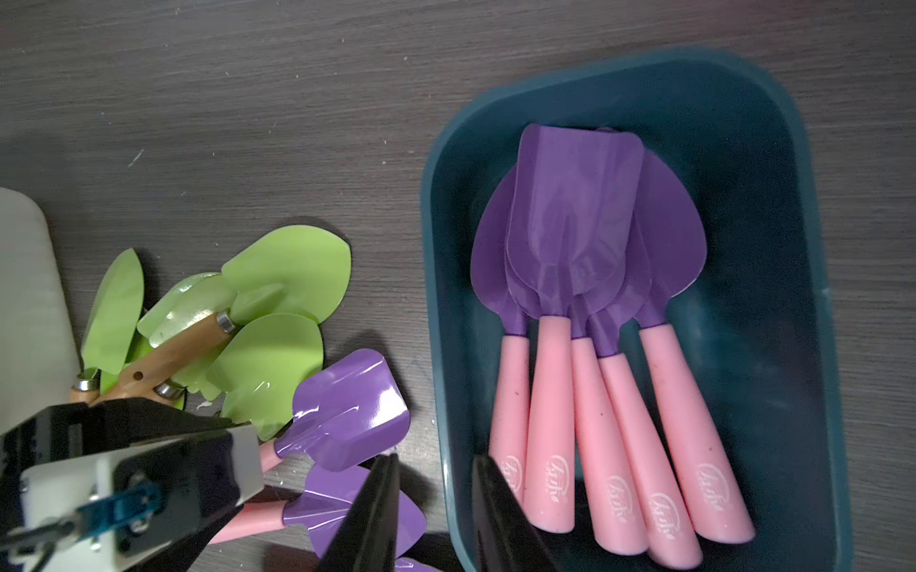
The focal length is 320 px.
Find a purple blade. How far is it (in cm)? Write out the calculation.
Position in the image: (351, 418)
Edge pixels: (275, 448), (397, 387)
Apparent size = √((397 - 275)² + (448 - 387)²) = 136 px
Real size ≈ 9.9 cm
Distance = focal length · real size / apparent size = 320 · 9.9 / 136 = 23.3 cm
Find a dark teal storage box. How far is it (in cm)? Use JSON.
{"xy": [704, 106], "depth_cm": 14.8}
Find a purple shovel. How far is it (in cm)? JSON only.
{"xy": [666, 211], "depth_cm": 17.5}
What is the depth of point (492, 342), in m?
0.21
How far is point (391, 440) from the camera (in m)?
0.23
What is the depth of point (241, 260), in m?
0.24
